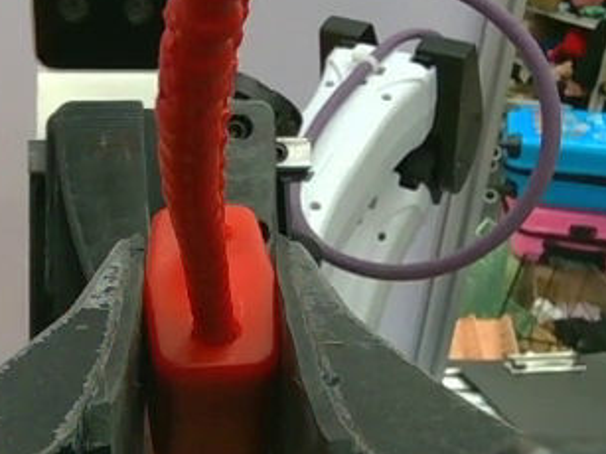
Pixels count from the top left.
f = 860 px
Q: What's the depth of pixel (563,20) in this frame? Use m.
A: 5.658 m.
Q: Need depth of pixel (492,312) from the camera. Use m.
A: 2.181 m.
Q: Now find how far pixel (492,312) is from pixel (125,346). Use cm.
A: 214.5 cm.
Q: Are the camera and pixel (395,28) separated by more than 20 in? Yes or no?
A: Yes.
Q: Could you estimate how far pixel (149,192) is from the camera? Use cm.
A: 21.3 cm.
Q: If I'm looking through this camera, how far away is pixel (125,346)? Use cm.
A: 10.0 cm.
